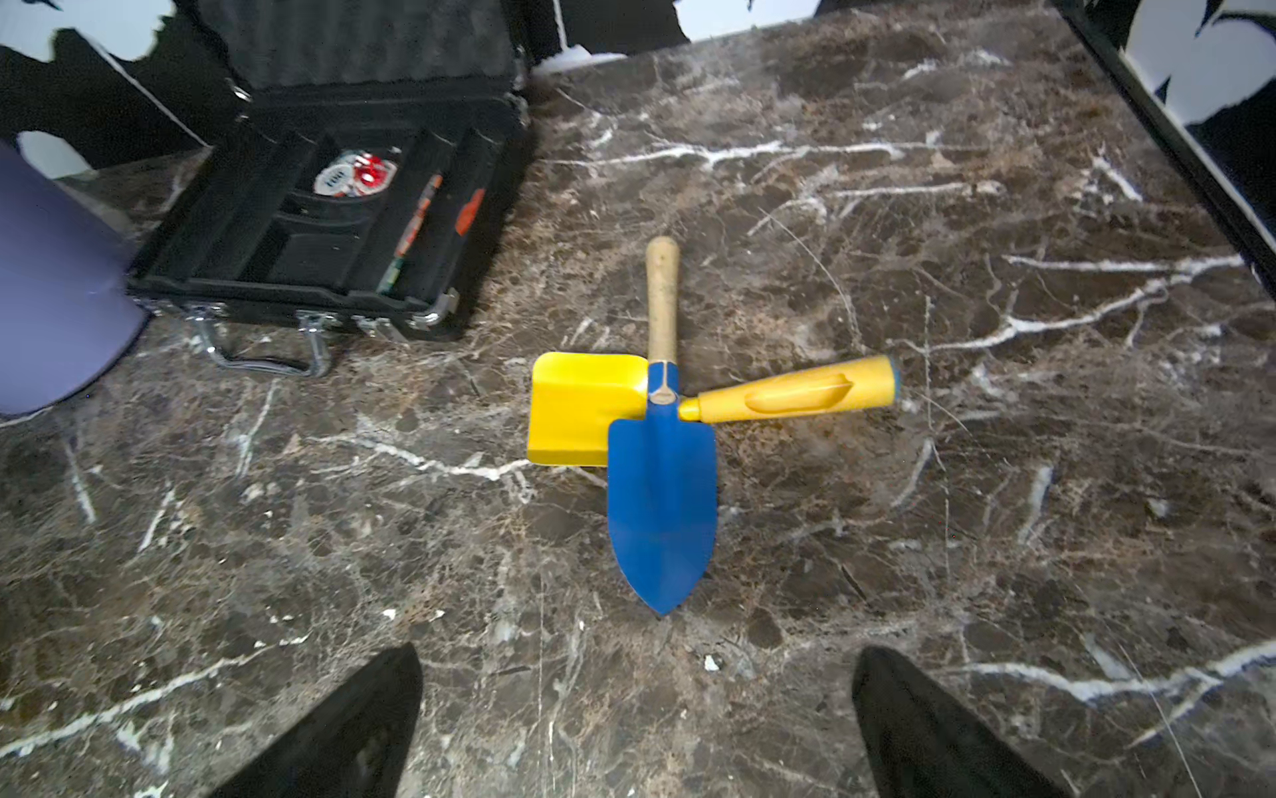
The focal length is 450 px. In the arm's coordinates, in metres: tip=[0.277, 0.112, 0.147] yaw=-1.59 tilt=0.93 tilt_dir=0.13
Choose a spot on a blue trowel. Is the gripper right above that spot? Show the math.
Blue trowel: pixel (662, 498)
Spot straight below the gripper: (690, 654)
Error right in the picture ≈ -0.010 m
Error up in the picture ≈ 0.070 m
Picture right, in the arm's axes = (cos(yaw), sin(yaw)) = (cos(-1.59), sin(-1.59)) = (-0.019, -1.000)
Picture up, in the arm's axes = (-sin(yaw), cos(yaw)) = (1.000, -0.019)
Move = error right × picture right + error up × picture up = -0.010 × (-0.019, -1.000) + 0.070 × (1.000, -0.019) = (0.070, 0.009) m
New position = tip + move = (0.277, 0.112) + (0.070, 0.009) = (0.347, 0.121) m
Length of the move = √(0.070² + 0.009²) = 0.071 m
Lined up (within 0.02 m)? 0.071 ≥ 0.02, so no
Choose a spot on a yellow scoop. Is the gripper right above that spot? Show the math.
Yellow scoop: pixel (579, 408)
Spot straight below the gripper: (690, 654)
Error right in the picture ≈ -0.058 m
Error up in the picture ≈ 0.121 m
Picture right, in the arm's axes = (cos(yaw), sin(yaw)) = (cos(-1.59), sin(-1.59)) = (-0.019, -1.000)
Picture up, in the arm's axes = (-sin(yaw), cos(yaw)) = (1.000, -0.019)
Move = error right × picture right + error up × picture up = -0.058 × (-0.019, -1.000) + 0.121 × (1.000, -0.019) = (0.122, 0.056) m
New position = tip + move = (0.277, 0.112) + (0.122, 0.056) = (0.399, 0.168) m
Length of the move = √(0.122² + 0.056²) = 0.134 m
Lined up (within 0.02 m)? 0.134 ≥ 0.02, so no
